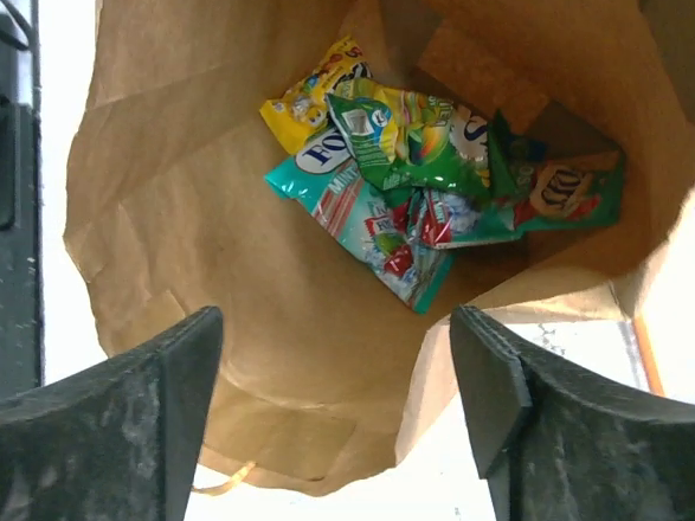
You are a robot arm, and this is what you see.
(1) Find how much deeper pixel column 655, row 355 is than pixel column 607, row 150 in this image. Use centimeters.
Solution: 7.2
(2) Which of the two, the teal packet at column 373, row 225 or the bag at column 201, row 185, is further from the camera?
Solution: teal packet
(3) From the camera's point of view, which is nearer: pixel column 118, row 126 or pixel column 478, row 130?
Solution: pixel column 118, row 126
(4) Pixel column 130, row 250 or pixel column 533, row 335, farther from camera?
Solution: pixel column 533, row 335
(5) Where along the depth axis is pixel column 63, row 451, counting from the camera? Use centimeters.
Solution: 6.6
